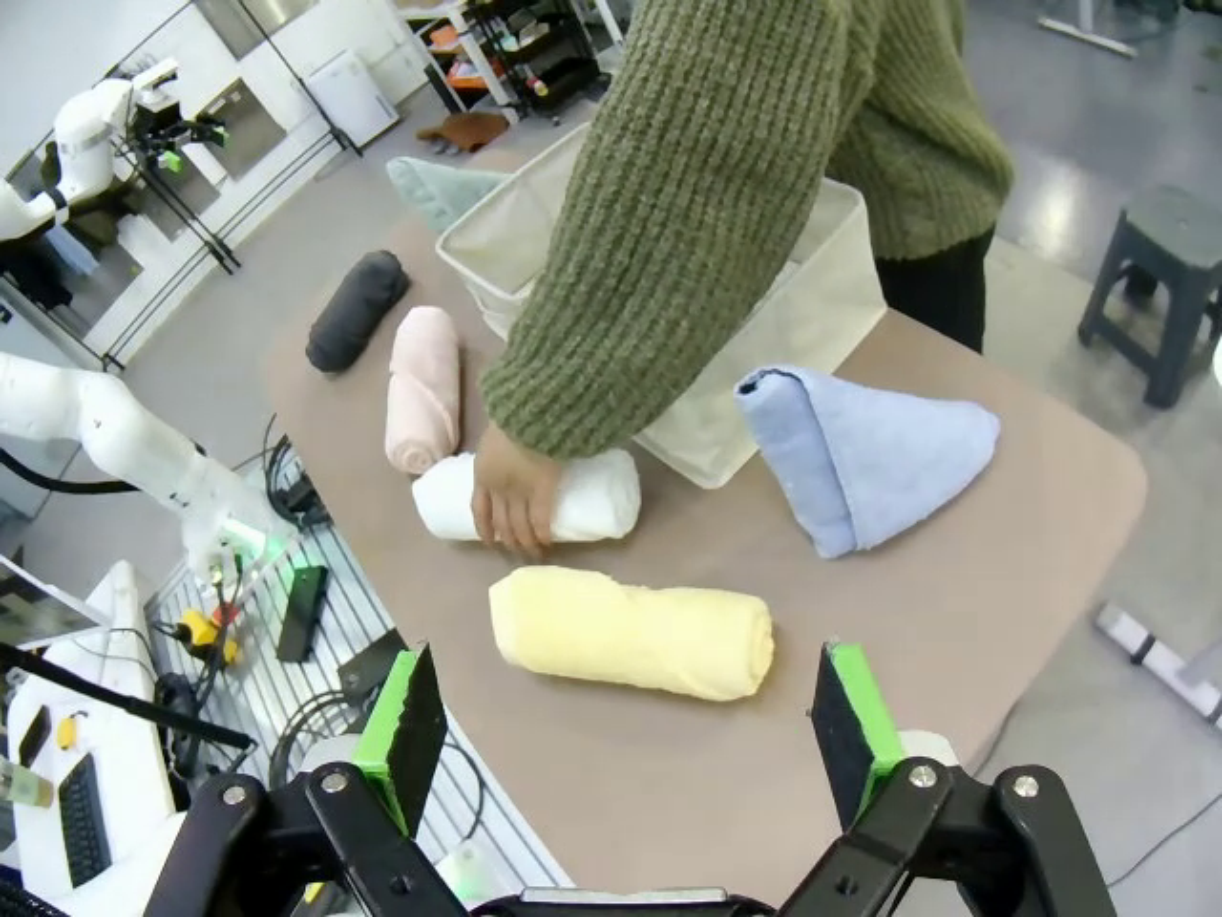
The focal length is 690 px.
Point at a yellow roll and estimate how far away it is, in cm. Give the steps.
Position in the image: (562, 621)
Opposite edges: (622, 683), (636, 587)
Size in the image = sqrt((636 - 622)^2 + (683 - 587)^2) = 97 px
Actual size: about 7.7 cm
Depth = focal length * actual size / size in the image = 690 * 7.7 / 97 = 54.8 cm
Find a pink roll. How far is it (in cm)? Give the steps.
Position in the image: (426, 381)
Opposite edges: (388, 390), (459, 390)
Size in the image = 459 - 388 = 71 px
Actual size: about 8.5 cm
Depth = focal length * actual size / size in the image = 690 * 8.5 / 71 = 82.6 cm
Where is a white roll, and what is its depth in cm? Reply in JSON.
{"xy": [600, 488], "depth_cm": 59.5}
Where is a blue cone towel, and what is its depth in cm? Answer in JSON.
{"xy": [863, 459], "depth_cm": 48.2}
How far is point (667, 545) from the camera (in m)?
0.63
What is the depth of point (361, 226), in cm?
315.5
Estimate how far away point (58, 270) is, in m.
3.07
